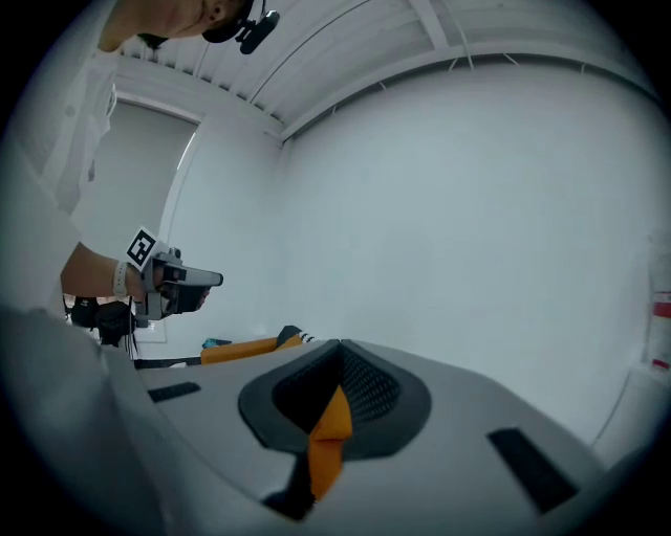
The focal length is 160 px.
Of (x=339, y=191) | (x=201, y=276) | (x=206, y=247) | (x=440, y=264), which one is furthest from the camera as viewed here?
(x=206, y=247)

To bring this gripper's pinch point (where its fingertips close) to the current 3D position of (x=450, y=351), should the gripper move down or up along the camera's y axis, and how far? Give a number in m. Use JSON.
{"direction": "down", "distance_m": 0.322}

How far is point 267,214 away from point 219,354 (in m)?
1.484

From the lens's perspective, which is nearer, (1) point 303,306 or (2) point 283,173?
(1) point 303,306

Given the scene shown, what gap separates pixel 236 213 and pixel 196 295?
1591 millimetres

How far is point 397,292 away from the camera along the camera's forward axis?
0.745 metres

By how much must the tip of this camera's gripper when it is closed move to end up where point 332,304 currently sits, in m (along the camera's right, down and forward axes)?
(-0.040, 0.205, 0.891)

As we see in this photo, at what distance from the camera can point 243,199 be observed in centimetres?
151.0

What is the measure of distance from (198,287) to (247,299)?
1539 millimetres

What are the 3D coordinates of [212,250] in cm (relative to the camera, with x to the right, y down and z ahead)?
(-124.7, -13.0, 130.0)

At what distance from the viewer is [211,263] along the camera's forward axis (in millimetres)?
1293

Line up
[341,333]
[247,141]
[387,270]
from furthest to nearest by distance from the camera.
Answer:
[247,141]
[341,333]
[387,270]

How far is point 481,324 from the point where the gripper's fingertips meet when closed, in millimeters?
718

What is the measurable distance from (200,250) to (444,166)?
1.981 meters

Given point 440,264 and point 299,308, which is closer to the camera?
point 440,264

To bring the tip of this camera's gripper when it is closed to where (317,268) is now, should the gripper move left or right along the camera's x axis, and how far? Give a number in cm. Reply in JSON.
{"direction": "left", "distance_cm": 15.9}

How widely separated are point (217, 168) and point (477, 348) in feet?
7.985

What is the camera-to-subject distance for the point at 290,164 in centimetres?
167.8

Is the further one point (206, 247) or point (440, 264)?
point (206, 247)

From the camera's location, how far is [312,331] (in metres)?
1.077

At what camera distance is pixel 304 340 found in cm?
102.8

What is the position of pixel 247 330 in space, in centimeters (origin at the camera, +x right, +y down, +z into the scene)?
(-100.9, 72.8, 152.0)

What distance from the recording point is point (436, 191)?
0.675 m

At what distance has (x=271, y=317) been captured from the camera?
1.467 metres

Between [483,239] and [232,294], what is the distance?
1.978m

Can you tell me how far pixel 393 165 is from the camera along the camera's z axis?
0.843 metres

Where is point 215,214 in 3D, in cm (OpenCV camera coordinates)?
(-124.9, -50.1, 131.2)
